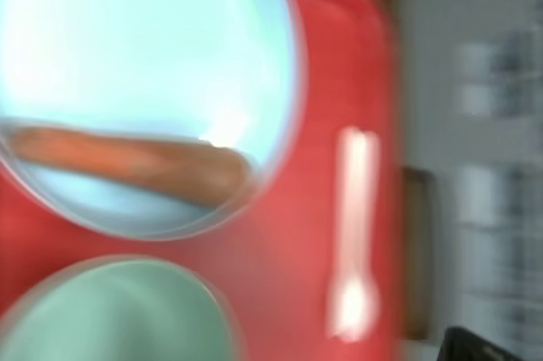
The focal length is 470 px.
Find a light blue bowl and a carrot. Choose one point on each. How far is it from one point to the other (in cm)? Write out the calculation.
Light blue bowl: pixel (119, 30), depth ≈ 24.0 cm
Carrot: pixel (195, 171), depth ≈ 22.9 cm
Difference across the image ≈ 8.4 cm
Depth difference = 24.0 - 22.9 = 1.1 cm
Total distance = √(difference across the image² + depth difference²) = √(8.4² + 1.1²) = 8.5 cm
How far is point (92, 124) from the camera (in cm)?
23.2
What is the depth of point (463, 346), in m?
0.086
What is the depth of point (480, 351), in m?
0.081
